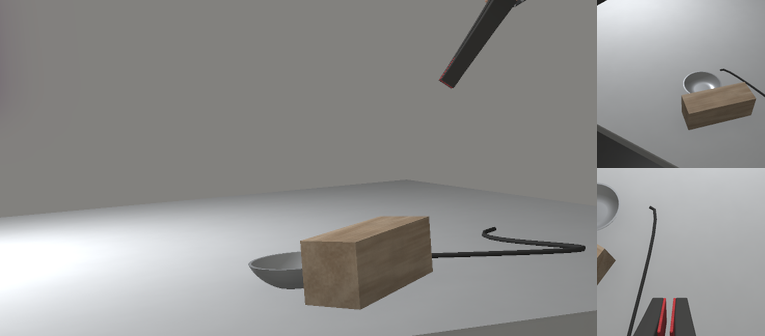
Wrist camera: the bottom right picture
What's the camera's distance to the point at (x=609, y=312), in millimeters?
312
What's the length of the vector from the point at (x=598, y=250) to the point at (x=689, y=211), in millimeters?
166
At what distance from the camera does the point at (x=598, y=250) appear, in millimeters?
286
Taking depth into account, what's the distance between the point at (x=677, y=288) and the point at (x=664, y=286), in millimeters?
21
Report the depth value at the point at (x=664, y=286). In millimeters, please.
324
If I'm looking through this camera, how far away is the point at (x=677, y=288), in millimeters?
324
